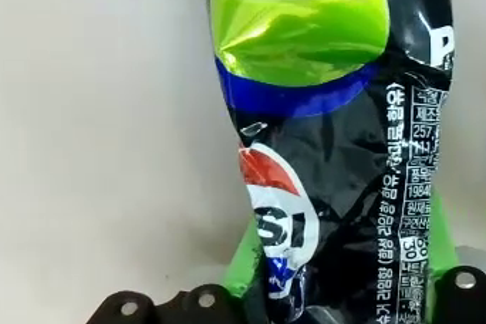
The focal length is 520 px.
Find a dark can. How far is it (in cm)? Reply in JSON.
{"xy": [334, 168], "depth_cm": 10.0}
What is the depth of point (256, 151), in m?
0.10
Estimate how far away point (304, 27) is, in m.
0.09
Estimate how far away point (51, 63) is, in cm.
15.8
